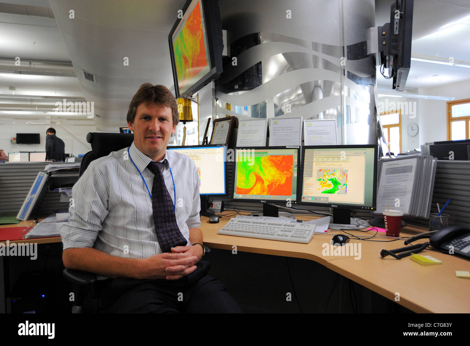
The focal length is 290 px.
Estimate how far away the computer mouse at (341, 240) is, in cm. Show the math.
Opposite edges: (331, 239), (349, 239)
Real span ≈ 8.1 cm
Apparent span = 349 − 331 = 18 px
Distance from the camera = focal length × real span ÷ apparent span = 290 × 8.1 ÷ 18 = 130.5 cm
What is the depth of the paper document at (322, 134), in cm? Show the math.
Opposite edges: (303, 132), (337, 132)
Real span ≈ 25.4 cm
Apparent span = 337 − 303 = 34 px
Distance from the camera = focal length × real span ÷ apparent span = 290 × 25.4 ÷ 34 = 216.6 cm
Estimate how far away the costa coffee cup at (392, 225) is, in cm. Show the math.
Opposite edges: (392, 209), (392, 236)
Real span ≈ 13.6 cm
Apparent span = 236 − 209 = 27 px
Distance from the camera = focal length × real span ÷ apparent span = 290 × 13.6 ÷ 27 = 146.1 cm
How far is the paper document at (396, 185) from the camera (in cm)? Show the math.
Opposite edges: (411, 156), (405, 215)
Real span ≈ 32.6 cm
Apparent span = √((411 − 405)² + (215 − 156)²) = 59 px
Distance from the camera = focal length × real span ÷ apparent span = 290 × 32.6 ÷ 59 = 160.2 cm
